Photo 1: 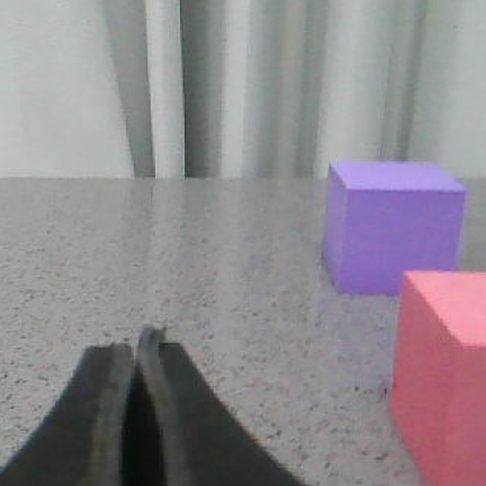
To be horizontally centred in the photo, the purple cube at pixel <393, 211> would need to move left.
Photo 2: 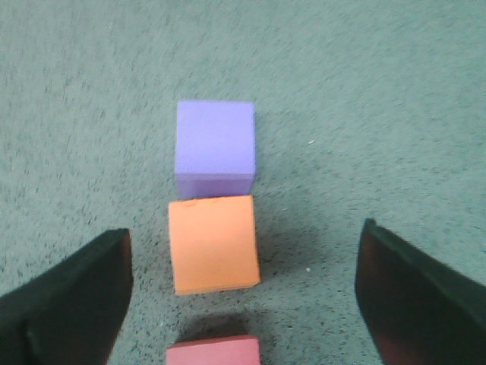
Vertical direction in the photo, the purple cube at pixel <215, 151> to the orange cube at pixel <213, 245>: down.
